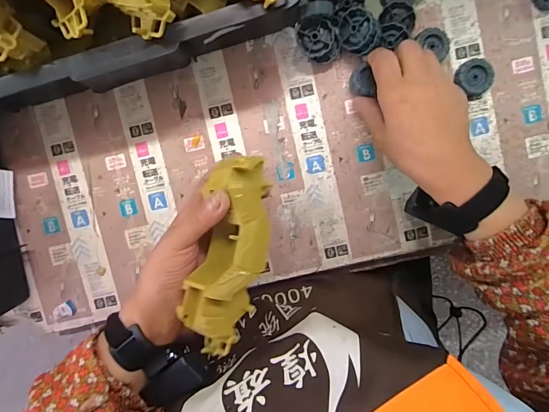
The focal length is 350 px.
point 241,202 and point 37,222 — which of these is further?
point 37,222

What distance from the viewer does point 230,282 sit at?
0.298 meters

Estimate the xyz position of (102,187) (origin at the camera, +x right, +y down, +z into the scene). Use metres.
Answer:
(-0.204, -0.022, 0.421)

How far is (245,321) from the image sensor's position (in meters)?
0.388

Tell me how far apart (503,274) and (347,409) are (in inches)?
6.94

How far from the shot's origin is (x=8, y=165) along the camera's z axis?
0.421 metres

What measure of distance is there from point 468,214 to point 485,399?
0.151m

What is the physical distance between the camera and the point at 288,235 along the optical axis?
422 mm

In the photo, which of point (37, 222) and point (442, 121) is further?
point (37, 222)

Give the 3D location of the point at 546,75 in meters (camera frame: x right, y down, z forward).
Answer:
(0.304, -0.146, 0.397)

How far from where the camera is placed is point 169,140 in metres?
0.414

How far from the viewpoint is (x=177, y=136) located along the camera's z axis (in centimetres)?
41.4

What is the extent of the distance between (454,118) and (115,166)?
366mm

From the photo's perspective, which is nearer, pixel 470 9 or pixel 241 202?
pixel 241 202

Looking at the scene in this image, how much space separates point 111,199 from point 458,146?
0.377 m

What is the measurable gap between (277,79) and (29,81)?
24.1 centimetres

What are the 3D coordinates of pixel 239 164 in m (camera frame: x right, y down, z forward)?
(-0.030, -0.036, 0.309)

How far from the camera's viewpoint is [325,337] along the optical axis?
30.9cm

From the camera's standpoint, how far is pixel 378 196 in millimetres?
415

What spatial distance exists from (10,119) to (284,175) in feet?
1.067

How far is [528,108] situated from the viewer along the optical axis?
1.316ft
